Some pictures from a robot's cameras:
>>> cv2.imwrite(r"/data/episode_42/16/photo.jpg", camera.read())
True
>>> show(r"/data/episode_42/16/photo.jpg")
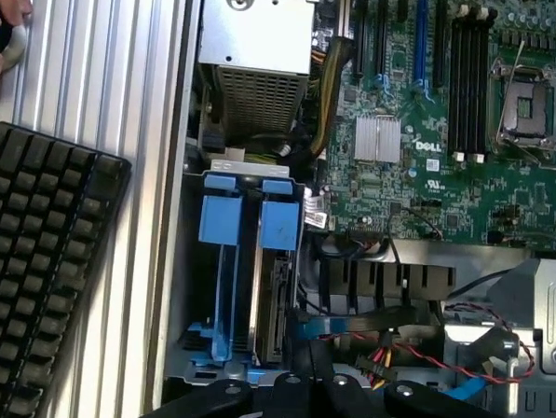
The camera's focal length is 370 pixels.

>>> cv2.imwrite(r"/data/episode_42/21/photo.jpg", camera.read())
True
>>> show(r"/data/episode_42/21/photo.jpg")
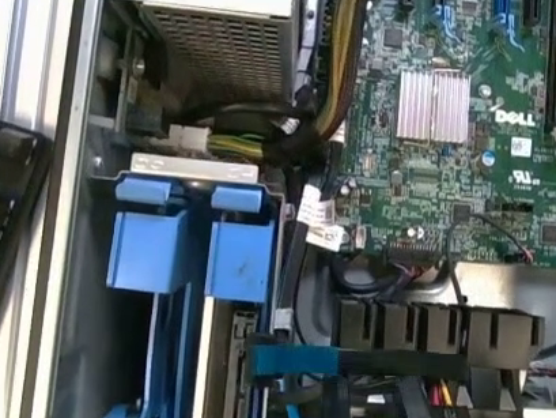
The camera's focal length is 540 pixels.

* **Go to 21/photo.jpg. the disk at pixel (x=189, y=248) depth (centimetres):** 20.5
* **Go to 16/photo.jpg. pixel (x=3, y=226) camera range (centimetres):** 31.4
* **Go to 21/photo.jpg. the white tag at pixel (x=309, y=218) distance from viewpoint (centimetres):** 26.2
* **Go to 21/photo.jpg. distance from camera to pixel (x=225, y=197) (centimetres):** 18.5
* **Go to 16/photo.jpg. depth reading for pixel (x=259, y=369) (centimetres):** 20.1
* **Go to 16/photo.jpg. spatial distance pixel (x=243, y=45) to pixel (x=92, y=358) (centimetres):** 31.4
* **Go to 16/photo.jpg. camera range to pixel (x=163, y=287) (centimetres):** 18.5
